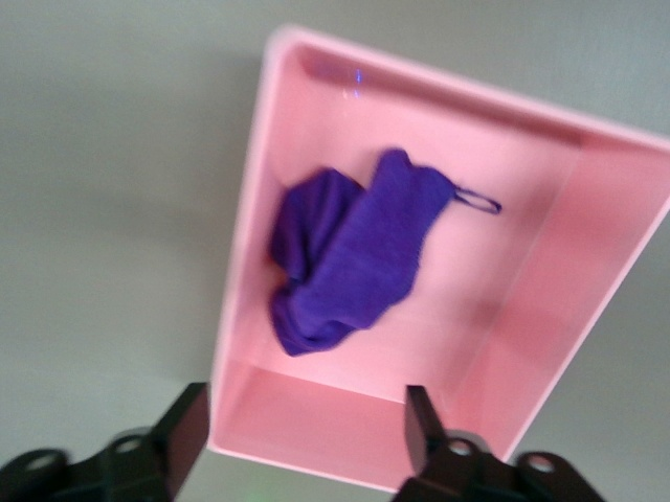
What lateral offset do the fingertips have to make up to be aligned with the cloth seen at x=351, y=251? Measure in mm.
Right by 23 mm.
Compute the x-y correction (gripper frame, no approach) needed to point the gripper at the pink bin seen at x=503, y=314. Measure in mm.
Right by 168 mm, down by 23 mm.
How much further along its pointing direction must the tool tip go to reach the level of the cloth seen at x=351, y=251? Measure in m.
0.154 m.
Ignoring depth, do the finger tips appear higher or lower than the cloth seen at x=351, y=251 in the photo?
Lower.
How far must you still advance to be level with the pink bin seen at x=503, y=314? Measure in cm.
21.1 cm.
